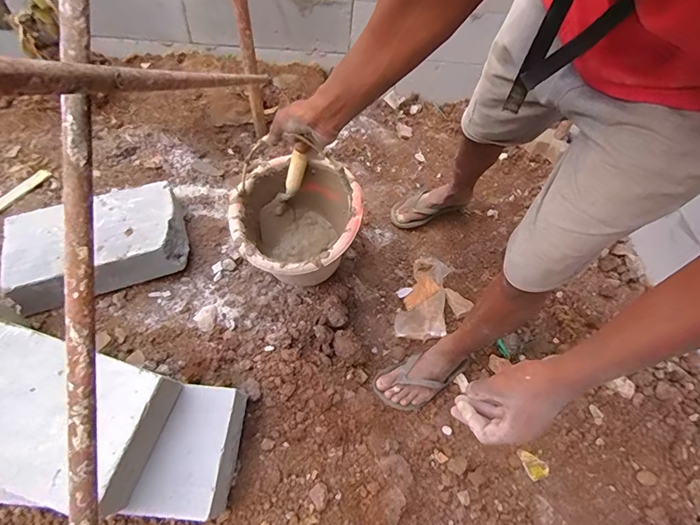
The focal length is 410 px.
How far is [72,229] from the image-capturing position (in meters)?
0.332

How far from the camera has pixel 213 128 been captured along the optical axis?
1.362 m

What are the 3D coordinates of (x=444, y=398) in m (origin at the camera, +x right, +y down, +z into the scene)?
(0.231, 0.333, 0.986)

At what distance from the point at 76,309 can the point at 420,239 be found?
1.052m

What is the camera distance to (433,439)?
2.999ft

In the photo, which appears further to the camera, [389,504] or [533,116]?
[389,504]

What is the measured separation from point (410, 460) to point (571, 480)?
1.251ft

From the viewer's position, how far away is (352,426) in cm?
83.2

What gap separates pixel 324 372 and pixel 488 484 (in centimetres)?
43.6

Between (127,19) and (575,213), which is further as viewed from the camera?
(127,19)

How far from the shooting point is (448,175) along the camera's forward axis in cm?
147.3

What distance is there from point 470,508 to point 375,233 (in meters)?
0.745

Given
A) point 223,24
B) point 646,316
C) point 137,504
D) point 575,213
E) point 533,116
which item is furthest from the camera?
point 223,24

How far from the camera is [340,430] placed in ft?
2.670

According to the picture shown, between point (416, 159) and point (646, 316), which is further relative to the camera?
point (416, 159)

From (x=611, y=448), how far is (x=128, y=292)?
3.822ft

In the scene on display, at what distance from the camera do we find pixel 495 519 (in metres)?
0.847

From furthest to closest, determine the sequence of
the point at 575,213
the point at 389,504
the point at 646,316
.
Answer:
the point at 389,504 > the point at 575,213 > the point at 646,316

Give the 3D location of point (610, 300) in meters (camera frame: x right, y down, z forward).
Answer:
(0.797, 0.116, 1.224)

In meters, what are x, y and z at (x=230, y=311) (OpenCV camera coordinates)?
(-0.262, 0.109, 0.899)

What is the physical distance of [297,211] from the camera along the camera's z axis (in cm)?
99.1

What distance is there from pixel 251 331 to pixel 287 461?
274 mm

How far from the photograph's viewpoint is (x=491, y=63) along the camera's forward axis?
2.177 feet
